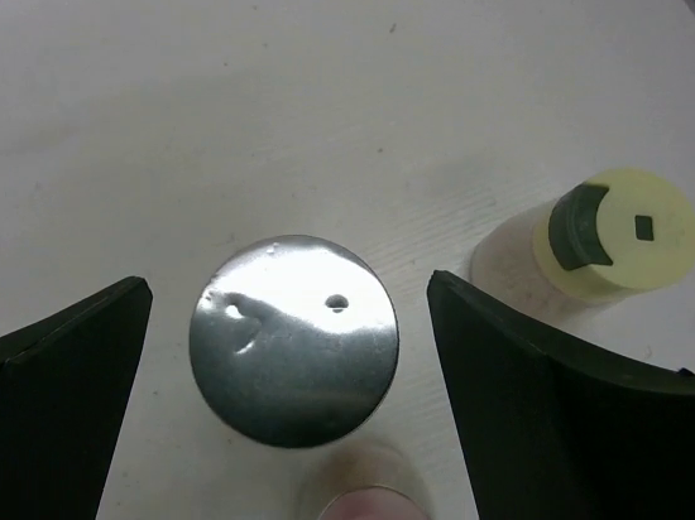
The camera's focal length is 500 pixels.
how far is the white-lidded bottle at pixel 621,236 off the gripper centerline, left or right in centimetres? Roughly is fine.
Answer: Right by 12 cm.
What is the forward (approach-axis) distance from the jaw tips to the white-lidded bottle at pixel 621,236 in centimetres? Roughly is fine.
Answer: 3 cm.
